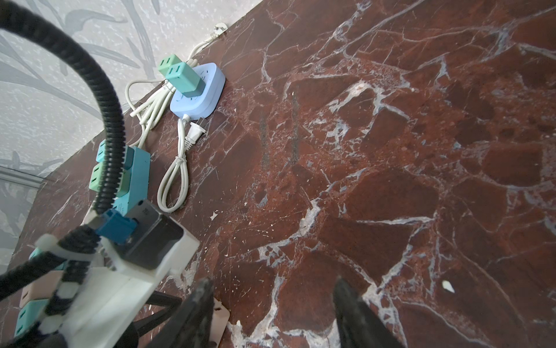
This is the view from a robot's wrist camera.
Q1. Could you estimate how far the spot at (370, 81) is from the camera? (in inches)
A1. 9.2 inches.

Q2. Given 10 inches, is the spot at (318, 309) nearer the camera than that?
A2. Yes.

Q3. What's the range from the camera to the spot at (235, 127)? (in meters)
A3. 0.313 meters.

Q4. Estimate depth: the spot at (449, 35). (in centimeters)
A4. 21.0 centimeters.

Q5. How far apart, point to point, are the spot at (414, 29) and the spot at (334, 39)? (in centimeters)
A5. 9.6 centimeters.

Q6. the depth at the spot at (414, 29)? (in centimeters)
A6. 23.2 centimeters.

